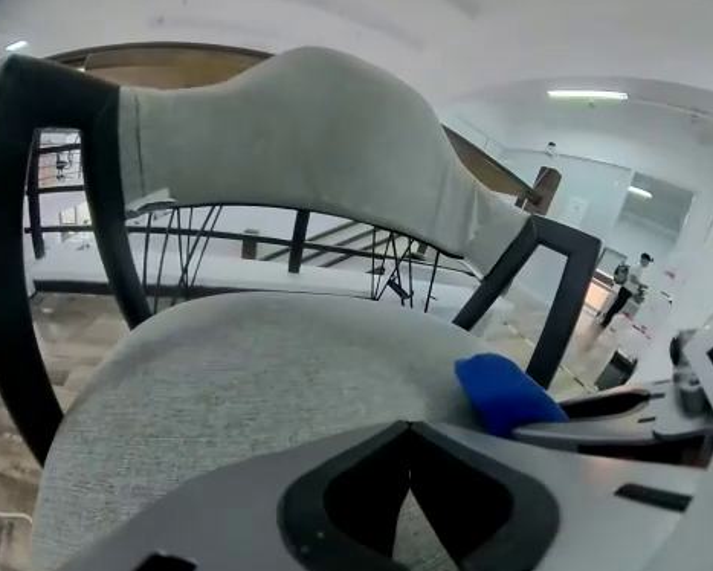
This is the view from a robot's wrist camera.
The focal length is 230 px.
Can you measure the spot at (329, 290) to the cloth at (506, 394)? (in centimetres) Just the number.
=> 103.9
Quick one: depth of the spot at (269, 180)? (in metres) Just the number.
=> 0.308
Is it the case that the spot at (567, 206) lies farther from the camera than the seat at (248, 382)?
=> Yes.
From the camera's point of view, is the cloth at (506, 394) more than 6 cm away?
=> Yes.
